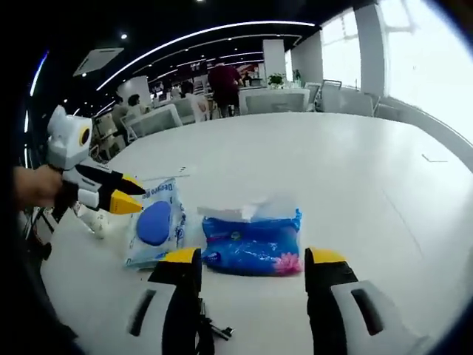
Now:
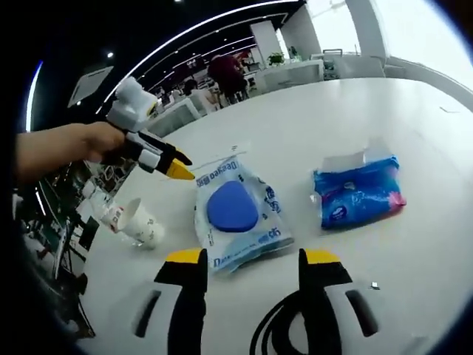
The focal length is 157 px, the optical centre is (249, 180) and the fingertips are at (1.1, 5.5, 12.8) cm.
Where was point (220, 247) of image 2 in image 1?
[134, 251]
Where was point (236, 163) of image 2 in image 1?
[173, 186]
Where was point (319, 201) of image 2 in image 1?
[206, 241]
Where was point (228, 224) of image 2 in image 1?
[146, 236]
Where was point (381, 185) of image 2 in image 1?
[278, 243]
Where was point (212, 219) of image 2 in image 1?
[138, 228]
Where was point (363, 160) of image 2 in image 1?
[243, 217]
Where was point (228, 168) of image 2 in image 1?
[165, 188]
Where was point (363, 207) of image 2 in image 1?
[239, 259]
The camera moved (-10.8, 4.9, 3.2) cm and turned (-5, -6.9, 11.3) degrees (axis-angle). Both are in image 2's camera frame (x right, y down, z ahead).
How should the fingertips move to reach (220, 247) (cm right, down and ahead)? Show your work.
Same point in image 1: (134, 251)
Lens distortion: too large to triangulate
Depth by eye ≈ 19.6 cm
Right of the camera ≈ -4.0 cm
Down from the camera ≈ 9.1 cm
Offset = (right, down, depth) - fingertips = (-4.0, 9.1, 19.6) - (1.1, 5.5, 12.8) = (-5.1, 3.6, 6.8) cm
Is that point where the fingertips would close? no
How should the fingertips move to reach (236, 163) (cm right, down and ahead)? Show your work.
Same point in image 1: (173, 186)
Lens distortion: too large to triangulate
Depth by eye ≈ 32.3 cm
Right of the camera = (x - centre x) · depth / focal length = (236 - 249) · 32.3 / 157 = -2.7 cm
Down from the camera = (y - centre y) · depth / focal length = (163 - 180) · 32.3 / 157 = -3.5 cm
Offset = (right, down, depth) - fingertips = (-2.7, -3.5, 32.3) - (1.1, 5.5, 12.8) = (-3.8, -9.0, 19.5) cm
Is that point where the fingertips would close? no
